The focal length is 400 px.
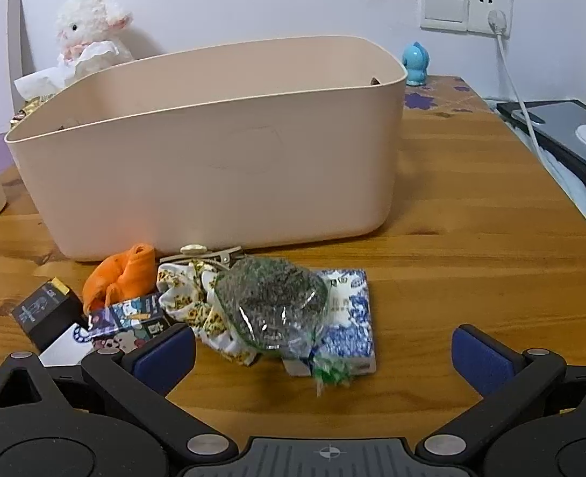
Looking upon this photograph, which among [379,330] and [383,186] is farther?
[383,186]

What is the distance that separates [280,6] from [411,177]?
440 millimetres

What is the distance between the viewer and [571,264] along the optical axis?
0.804ft

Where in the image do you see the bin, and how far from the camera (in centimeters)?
(224, 159), 23.3 centimeters

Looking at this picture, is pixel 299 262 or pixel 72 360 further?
pixel 299 262

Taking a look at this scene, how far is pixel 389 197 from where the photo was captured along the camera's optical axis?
0.28 meters

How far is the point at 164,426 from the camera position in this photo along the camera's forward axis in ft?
0.21

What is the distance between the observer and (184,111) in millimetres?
210

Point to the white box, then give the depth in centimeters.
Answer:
(63, 350), 21.0 centimeters

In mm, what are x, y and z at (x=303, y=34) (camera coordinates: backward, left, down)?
(-633, -13, -352)

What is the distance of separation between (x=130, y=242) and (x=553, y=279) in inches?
11.82

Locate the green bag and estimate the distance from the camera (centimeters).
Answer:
(273, 296), 19.7 centimeters

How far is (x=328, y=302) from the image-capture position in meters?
0.22

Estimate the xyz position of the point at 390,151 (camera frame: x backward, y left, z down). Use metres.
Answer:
(-0.249, -0.062, -0.056)

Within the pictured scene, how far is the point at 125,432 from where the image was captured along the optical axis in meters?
0.06

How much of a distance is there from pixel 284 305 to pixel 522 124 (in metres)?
0.56

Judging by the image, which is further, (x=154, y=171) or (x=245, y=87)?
(x=245, y=87)

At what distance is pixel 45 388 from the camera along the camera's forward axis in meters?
0.07

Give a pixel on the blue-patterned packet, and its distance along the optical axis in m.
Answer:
[351, 315], 0.208 m

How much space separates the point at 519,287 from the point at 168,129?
9.53 inches

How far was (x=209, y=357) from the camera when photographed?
22.1cm
